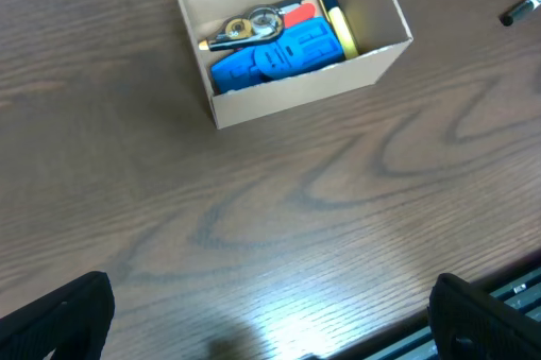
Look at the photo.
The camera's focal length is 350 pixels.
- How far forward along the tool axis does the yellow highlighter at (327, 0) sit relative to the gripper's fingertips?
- 15 in
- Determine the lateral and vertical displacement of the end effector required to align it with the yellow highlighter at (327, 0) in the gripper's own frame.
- 3 in right and 3 in up
